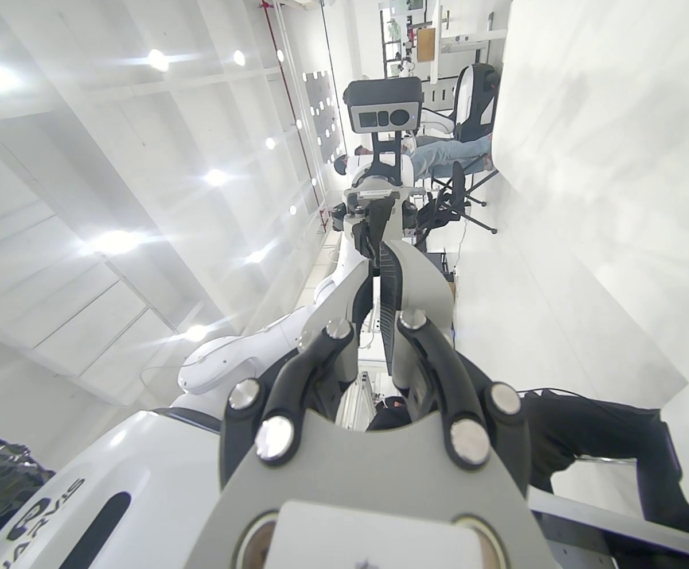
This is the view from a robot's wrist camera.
**Does pixel (456,101) lie farther from the camera than pixel (554,352)? Write 1 for yes and 0 for no.**
1

**Does pixel (558,258) lie farther from the camera than pixel (275,98)? Write 1 for yes and 0 for no.**
0

**Does pixel (297,63) lie farther from the camera than pixel (461,131)? Write 1 for yes and 0 for no.**
1

**Tell me the distance from the camera to pixel (306,155). Answer in metres. No need to be exact. Reply in plain English.**
6.4 m or so.

